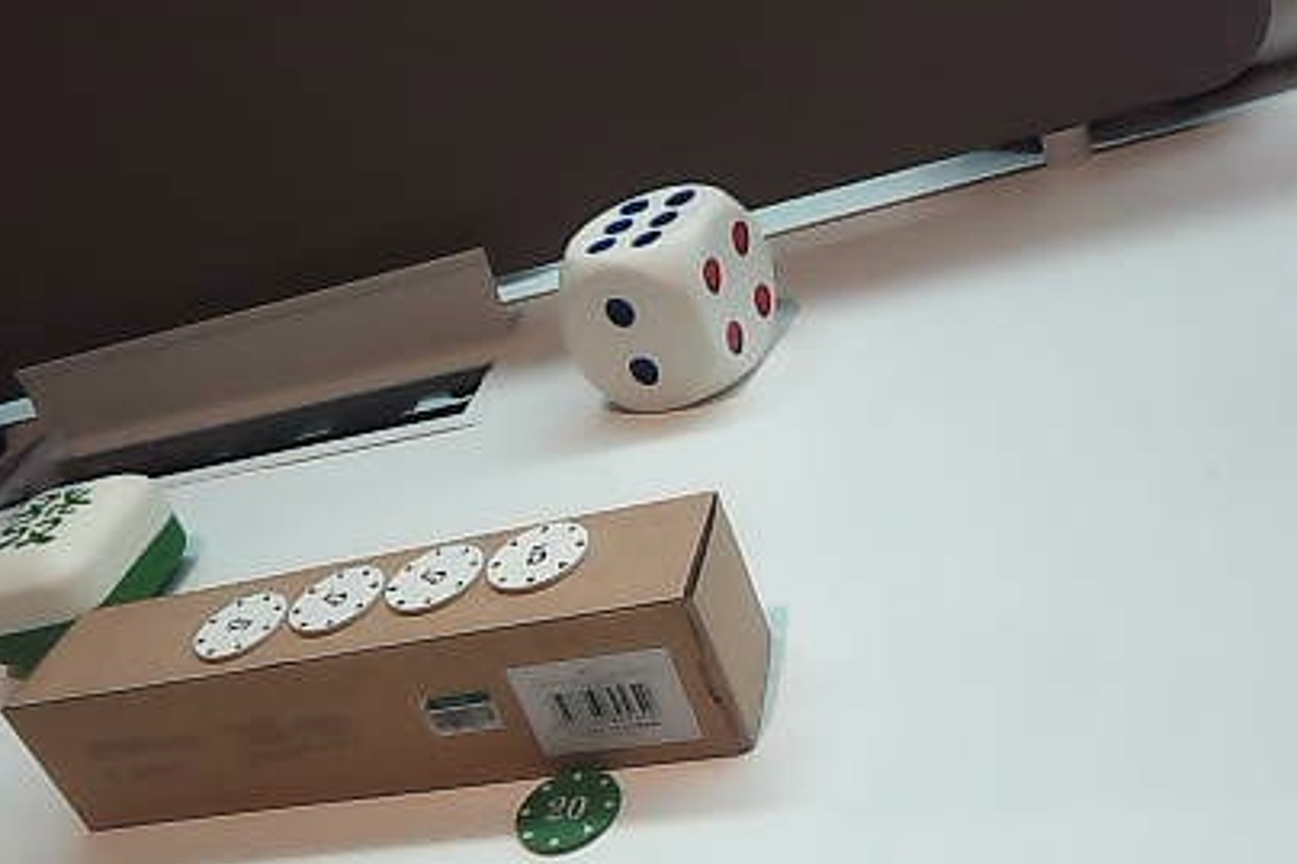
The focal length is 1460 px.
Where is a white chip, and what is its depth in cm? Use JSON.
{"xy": [248, 618], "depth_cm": 55.8}
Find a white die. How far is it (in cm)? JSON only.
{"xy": [669, 290], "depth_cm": 67.2}
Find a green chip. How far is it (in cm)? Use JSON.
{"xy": [576, 804], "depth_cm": 50.7}
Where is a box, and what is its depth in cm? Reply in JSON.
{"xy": [627, 660], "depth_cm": 48.3}
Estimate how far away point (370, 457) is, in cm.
80.7
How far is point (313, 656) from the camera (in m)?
0.521
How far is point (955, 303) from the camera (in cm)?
69.3
